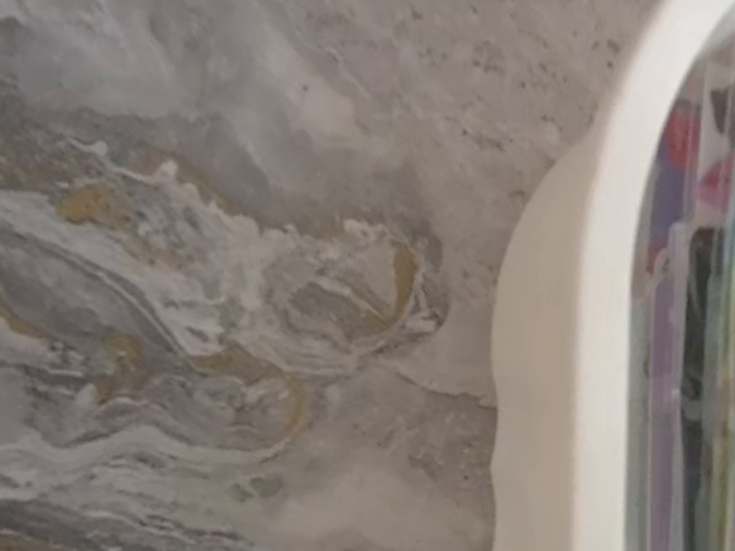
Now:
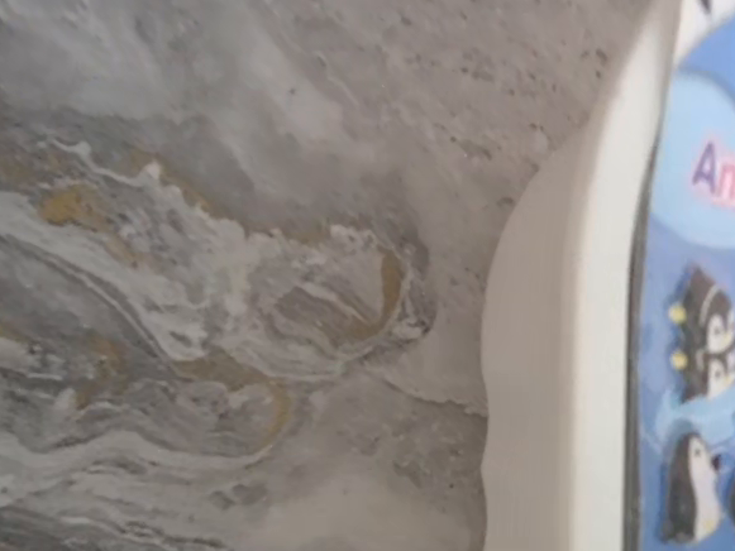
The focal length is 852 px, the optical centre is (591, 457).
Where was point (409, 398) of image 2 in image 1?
[423, 391]
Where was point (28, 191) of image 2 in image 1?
[47, 191]
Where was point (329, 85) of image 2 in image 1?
[341, 80]
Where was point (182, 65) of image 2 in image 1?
[196, 63]
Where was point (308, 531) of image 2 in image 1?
[324, 523]
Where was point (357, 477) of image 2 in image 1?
[372, 469]
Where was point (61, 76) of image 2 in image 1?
[78, 77]
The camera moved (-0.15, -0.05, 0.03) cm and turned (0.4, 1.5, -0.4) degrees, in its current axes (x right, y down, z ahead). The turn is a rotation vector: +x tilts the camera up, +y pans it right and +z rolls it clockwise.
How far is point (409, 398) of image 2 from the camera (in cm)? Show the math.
Same point in image 1: (423, 391)
Lens distortion: small
Without the rotation = (423, 391) rotated by (-0.4, -1.5, 0.4) degrees = (400, 395)
Disparity in x = 400 − 409 = -9 px, too small to triangulate
Depth ≈ 14.0 cm
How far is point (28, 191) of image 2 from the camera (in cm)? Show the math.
Same point in image 1: (47, 191)
Lens distortion: small, but non-square pixels can throw off triangulation
Depth ≈ 11.5 cm
